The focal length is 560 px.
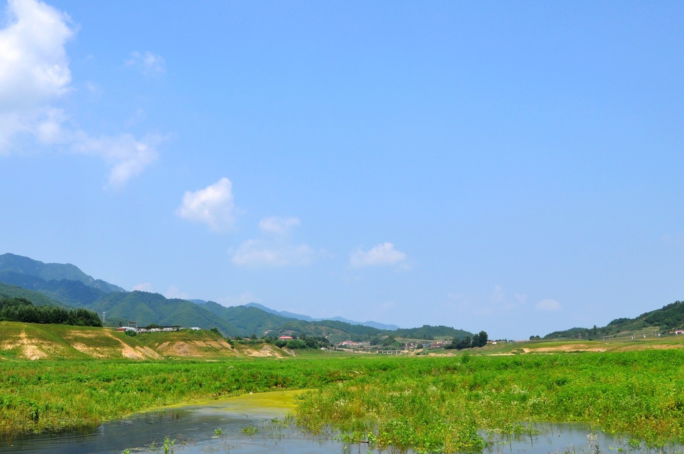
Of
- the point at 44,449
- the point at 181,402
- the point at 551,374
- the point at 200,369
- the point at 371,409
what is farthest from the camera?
the point at 200,369

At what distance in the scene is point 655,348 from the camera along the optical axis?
74566 millimetres

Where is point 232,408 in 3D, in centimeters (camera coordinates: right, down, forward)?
(-590, 976, 2934)

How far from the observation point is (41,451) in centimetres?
1672

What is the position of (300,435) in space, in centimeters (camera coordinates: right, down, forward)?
(-157, 783, 2076)

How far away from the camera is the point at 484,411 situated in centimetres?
2385

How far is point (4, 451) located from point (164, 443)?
16.2ft

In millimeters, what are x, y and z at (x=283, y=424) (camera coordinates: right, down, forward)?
(-2480, 8354, 23312)

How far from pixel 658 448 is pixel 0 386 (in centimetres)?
3601

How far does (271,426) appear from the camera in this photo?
22752 millimetres

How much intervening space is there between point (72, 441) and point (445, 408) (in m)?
15.0

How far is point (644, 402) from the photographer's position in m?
23.4

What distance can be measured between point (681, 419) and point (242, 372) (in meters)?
35.1

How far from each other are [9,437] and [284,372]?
33584 millimetres

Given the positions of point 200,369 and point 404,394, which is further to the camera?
point 200,369

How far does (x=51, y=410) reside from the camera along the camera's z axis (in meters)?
24.2

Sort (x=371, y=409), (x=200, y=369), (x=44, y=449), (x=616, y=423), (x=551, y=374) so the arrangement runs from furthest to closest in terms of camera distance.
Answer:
(x=200, y=369)
(x=551, y=374)
(x=371, y=409)
(x=616, y=423)
(x=44, y=449)

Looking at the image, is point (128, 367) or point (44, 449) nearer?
point (44, 449)

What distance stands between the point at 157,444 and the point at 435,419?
10310mm

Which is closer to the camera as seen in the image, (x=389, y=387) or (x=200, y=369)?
(x=389, y=387)

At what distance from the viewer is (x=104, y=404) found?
26793 millimetres

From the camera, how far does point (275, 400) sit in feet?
112

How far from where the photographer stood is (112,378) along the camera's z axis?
140 ft
